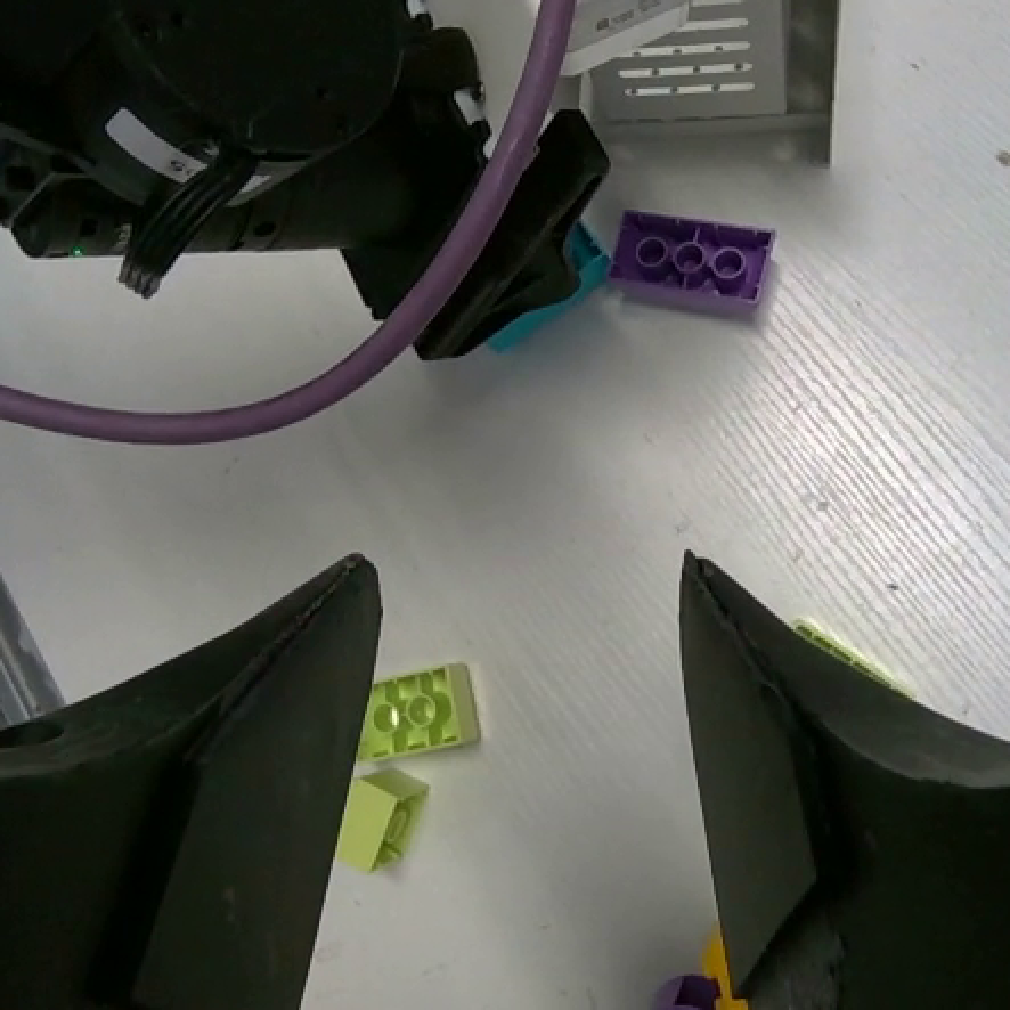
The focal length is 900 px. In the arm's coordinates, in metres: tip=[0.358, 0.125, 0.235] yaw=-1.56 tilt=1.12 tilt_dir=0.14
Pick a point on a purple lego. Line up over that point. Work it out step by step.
Purple lego: at (680, 261)
Going straight down, the gripper lands at: (686, 633)
Gap right in the image ~ 0.003 m
Gap up in the image ~ 0.151 m
Image right, in the arm's axes = (cos(yaw), sin(yaw)) = (cos(-1.56), sin(-1.56)) = (0.011, -1.000)
Image up, in the arm's axes = (-sin(yaw), cos(yaw)) = (1.000, 0.011)
Move = gap right * image right + gap up * image up = 0.003 * (0.011, -1.000) + 0.151 * (1.000, 0.011) = (0.151, -0.001) m
New position = tip + move = (0.358, 0.125) + (0.151, -0.001) = (0.509, 0.124) m
Length of the move = sqrt(0.151**2 + (-0.001)**2) = 0.151 m
Lined up to begin with (within 0.02 m)? 0.151 >= 0.02, so no
